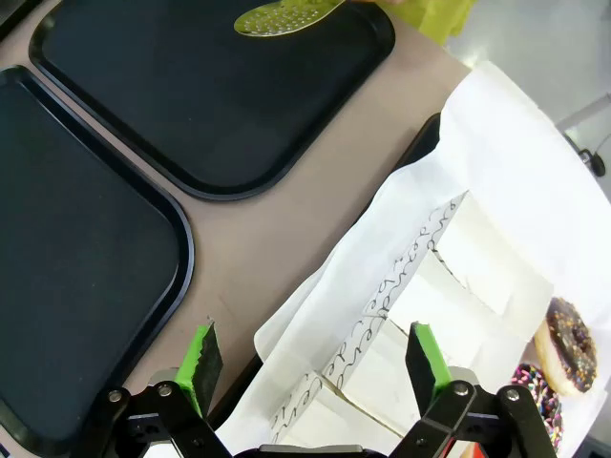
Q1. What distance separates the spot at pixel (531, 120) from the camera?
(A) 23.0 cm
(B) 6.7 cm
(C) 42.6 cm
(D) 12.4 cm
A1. A

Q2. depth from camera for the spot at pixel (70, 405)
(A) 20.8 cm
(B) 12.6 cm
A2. A

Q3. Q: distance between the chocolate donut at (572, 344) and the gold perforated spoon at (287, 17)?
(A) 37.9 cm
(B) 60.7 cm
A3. A

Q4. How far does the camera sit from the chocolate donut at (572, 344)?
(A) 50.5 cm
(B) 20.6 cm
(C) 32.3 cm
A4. B

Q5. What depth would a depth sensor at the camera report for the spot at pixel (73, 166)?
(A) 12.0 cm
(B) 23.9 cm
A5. B

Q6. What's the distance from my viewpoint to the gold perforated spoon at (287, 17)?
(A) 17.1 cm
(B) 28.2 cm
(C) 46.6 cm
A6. B

